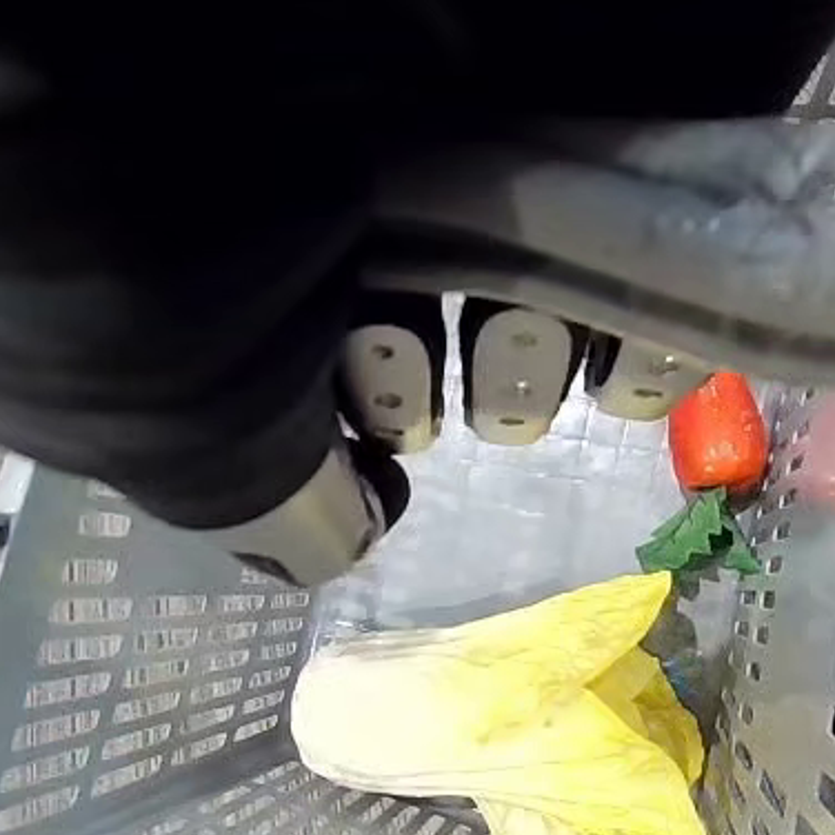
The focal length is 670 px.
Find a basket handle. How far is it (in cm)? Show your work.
Pixel: (818, 203)
Endpoints: (747, 371), (754, 120)
Span in the image = √((754 − 747)² + (371 − 120)²) = 251 px
Real span ≈ 2.0 cm
Distance from the camera = focal length × real span / span in the image = 670 × 2.0 / 251 = 5.3 cm
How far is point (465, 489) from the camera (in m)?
0.410
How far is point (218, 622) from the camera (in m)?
0.335
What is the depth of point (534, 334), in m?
0.086
